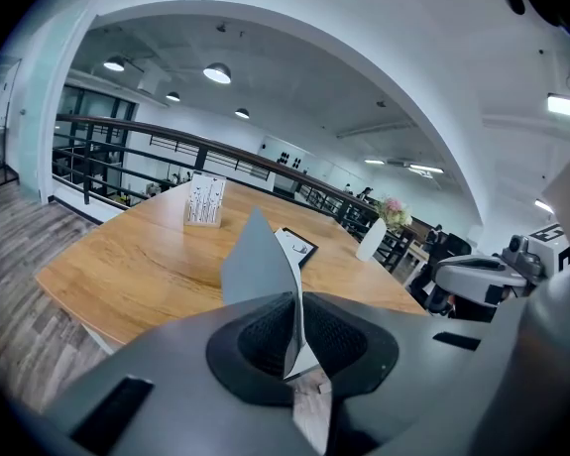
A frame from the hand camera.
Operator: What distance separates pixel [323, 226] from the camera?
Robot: ~88.9 cm
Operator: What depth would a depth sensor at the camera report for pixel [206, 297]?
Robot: ~22.1 cm
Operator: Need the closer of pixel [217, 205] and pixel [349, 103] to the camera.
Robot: pixel [217, 205]
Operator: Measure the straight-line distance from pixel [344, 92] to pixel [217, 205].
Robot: ~433.7 cm
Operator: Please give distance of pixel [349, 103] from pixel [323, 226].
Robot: ~426.5 cm
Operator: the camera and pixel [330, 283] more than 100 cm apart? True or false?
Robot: false
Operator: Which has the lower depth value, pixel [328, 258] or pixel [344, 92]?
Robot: pixel [328, 258]
